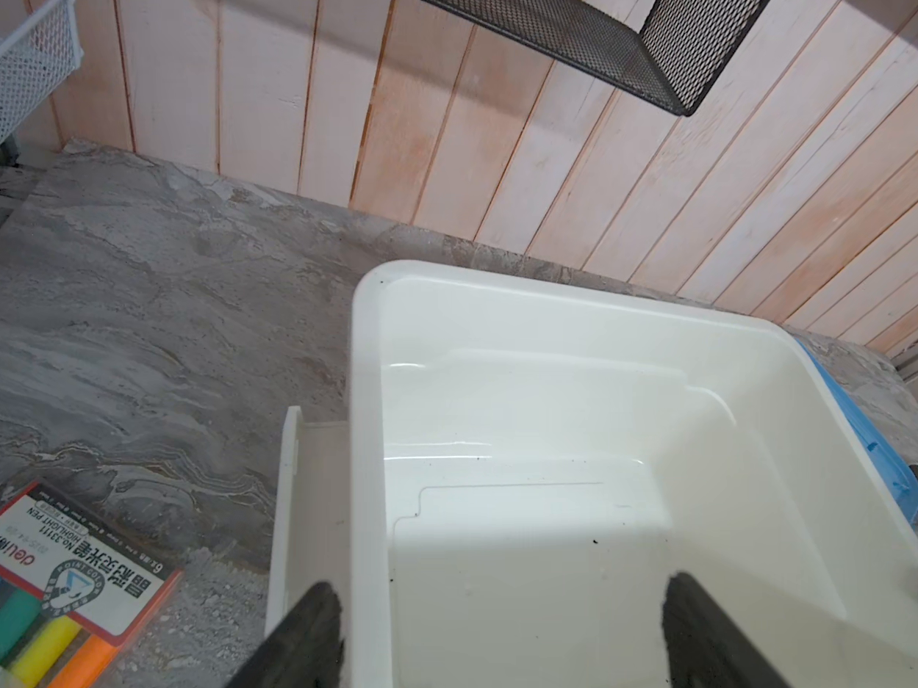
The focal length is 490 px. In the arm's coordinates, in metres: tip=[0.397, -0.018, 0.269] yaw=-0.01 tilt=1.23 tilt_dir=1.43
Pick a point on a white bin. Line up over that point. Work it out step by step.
White bin: pixel (591, 444)
Going straight down, the gripper lands at: (401, 681)
Gap right in the picture ≈ 0.160 m
Gap up in the picture ≈ 0.173 m
Picture right, in the arm's axes = (cos(yaw), sin(yaw)) = (cos(-0.01), sin(-0.01)) = (1.000, -0.010)
Picture up, in the arm's axes = (-sin(yaw), cos(yaw)) = (0.010, 1.000)
Move = gap right × picture right + gap up × picture up = 0.160 × (1.000, -0.010) + 0.173 × (0.010, 1.000) = (0.162, 0.171) m
Target = tip + move = (0.397, -0.018) + (0.162, 0.171) = (0.559, 0.153) m
Length of the move = √(0.162² + 0.171²) = 0.236 m
Lined up to begin with (within 0.02 m)? 0.236 ≥ 0.02, so no
